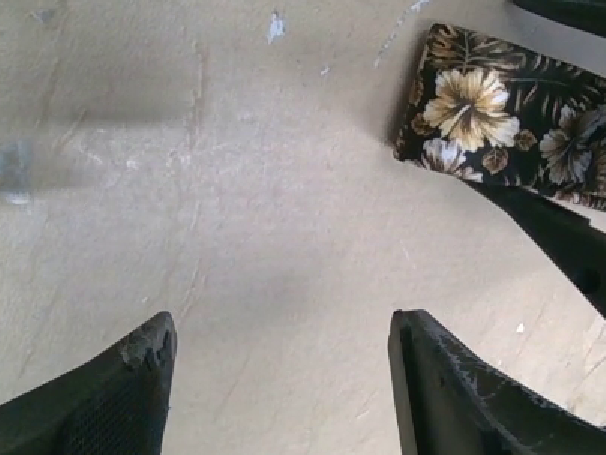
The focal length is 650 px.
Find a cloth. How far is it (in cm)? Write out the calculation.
Location: (516, 120)
Endpoints: (539, 190), (575, 67)
Apparent size = √((575 - 539)² + (190 - 67)²) = 128 px
Actual size ≈ 4.0 cm
Depth = focal length · actual size / apparent size = 650 · 4.0 / 128 = 20.3 cm
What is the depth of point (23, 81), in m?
0.16
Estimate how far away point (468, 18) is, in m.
0.23
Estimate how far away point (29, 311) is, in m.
0.19
